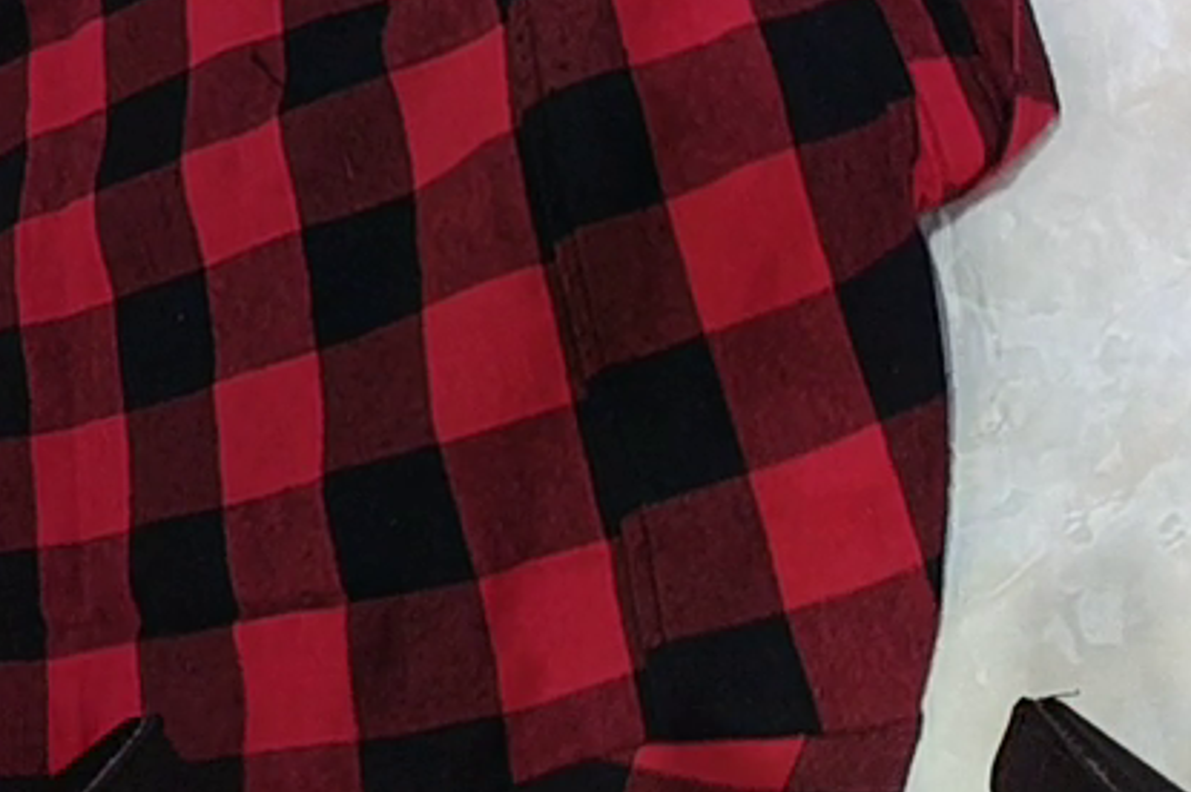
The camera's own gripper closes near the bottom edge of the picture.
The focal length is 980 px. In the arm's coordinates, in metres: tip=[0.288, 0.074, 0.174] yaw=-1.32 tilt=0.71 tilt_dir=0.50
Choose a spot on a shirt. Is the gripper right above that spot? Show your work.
Shirt: at (305, 282)
Where the gripper would land: (720, 627)
Error right in the image ≈ -0.121 m
Error up in the image ≈ 0.101 m
Image right, in the arm's axes = (cos(yaw), sin(yaw)) = (cos(-1.32), sin(-1.32)) = (0.248, -0.969)
Image up, in the arm's axes = (-sin(yaw), cos(yaw)) = (0.969, 0.248)
Move = error right × image right + error up × image up = -0.121 × (0.248, -0.969) + 0.101 × (0.969, 0.248) = (0.068, 0.142) m
New position = tip + move = (0.288, 0.074) + (0.068, 0.142) = (0.356, 0.216) m
Length of the move = √(0.068² + 0.142²) = 0.157 m
Lined up (within 0.02 m)? 0.157 ≥ 0.02, so no
